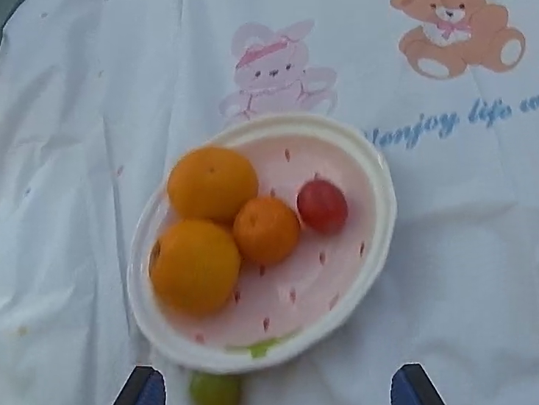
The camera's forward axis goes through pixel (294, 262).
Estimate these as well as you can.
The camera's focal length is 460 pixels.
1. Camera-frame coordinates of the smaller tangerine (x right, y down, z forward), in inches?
(-0.3, -0.7, 11.4)
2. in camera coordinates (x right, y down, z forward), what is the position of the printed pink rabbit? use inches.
(-0.2, -6.9, 15.4)
